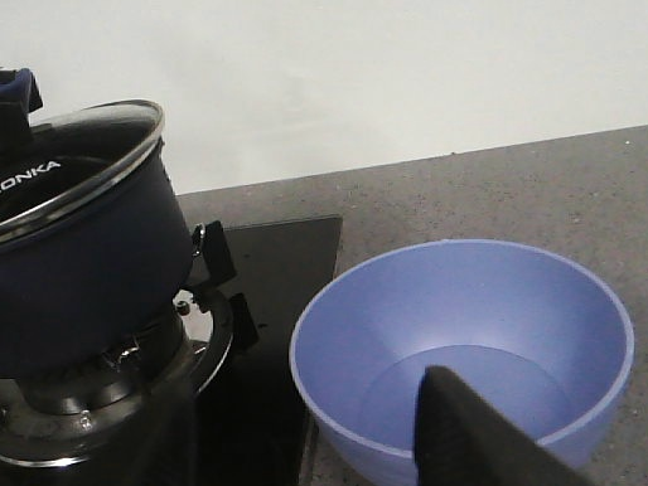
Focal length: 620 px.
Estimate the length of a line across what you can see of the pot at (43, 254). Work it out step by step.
Actual size ~ 12.5 cm
Opposite edges: (11, 150), (62, 367)
Size in the image = sqrt((62 - 11)**2 + (367 - 150)**2) = 223 px
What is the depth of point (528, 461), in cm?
8.1
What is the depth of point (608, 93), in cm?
58.0
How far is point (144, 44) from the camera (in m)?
0.580
